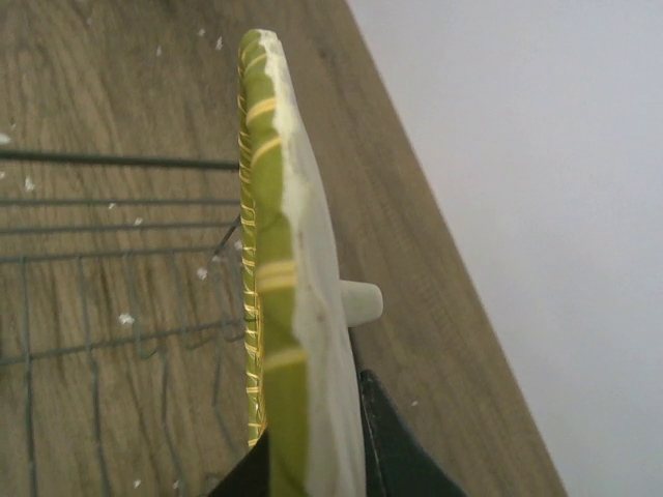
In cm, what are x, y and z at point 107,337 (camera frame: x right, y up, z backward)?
(-15.4, -6.1, -27.8)

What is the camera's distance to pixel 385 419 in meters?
0.067

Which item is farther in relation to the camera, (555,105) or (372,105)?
(372,105)

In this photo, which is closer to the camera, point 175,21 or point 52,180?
point 52,180

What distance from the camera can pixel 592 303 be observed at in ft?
1.354

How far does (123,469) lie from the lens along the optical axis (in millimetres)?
256

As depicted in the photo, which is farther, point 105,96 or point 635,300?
point 635,300

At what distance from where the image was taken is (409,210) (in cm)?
49.9

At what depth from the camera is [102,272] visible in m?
0.291

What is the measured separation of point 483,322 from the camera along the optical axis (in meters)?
0.498

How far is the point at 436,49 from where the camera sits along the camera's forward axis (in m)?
0.498

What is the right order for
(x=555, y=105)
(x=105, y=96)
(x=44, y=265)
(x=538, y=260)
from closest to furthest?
(x=44, y=265)
(x=105, y=96)
(x=555, y=105)
(x=538, y=260)

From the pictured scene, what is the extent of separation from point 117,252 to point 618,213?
1.449 feet

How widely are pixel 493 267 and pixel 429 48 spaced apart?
11.27 inches

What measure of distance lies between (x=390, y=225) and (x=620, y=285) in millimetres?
236

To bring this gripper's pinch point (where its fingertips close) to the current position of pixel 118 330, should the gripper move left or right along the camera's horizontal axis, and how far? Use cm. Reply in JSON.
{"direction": "left", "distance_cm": 15.0}

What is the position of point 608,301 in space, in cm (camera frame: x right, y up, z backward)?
(28.0, -5.4, -40.1)

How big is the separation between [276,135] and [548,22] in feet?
1.458

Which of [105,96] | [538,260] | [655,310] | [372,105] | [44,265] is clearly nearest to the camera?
[44,265]

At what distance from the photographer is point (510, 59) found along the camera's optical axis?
43.2 cm

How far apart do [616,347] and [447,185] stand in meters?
0.256

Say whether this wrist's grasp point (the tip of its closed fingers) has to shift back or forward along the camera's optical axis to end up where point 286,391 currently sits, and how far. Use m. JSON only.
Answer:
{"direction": "back", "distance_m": 0.037}

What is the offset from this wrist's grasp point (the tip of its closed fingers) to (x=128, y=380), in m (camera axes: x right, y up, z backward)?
(-0.139, -0.056, -0.180)

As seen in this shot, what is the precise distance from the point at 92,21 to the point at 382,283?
0.369m

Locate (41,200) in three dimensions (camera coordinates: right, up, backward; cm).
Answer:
(-20.3, 3.4, -28.2)

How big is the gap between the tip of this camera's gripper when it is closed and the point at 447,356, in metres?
0.380

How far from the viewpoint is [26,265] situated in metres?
0.268
